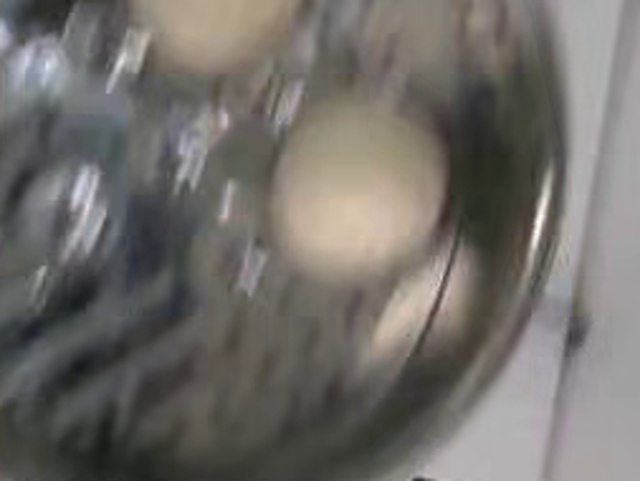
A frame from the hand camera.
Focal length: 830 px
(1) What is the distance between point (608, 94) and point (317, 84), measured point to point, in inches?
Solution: I get 13 in.
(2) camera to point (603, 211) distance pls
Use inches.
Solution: 24 in.
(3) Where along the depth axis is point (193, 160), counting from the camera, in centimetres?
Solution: Roughly 36 cm from the viewpoint.
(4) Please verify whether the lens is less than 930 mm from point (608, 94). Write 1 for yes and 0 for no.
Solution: 1
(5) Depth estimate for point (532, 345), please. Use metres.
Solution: About 0.58 m from the camera.
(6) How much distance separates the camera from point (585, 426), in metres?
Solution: It's 0.58 m away.
